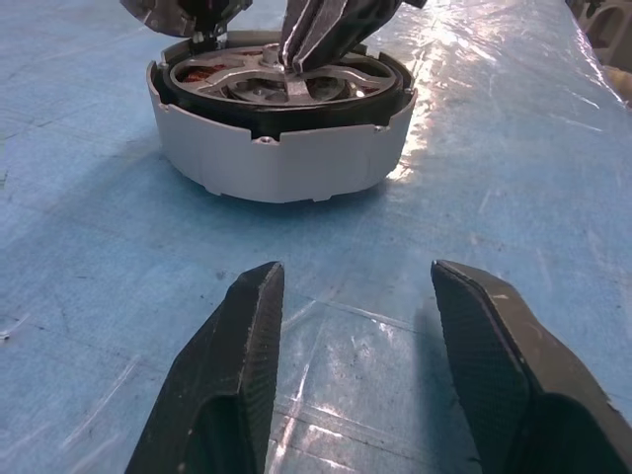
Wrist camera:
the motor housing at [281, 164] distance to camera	0.121 meters
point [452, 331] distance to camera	0.100 meters
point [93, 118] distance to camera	0.166 meters
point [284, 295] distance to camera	0.107 meters
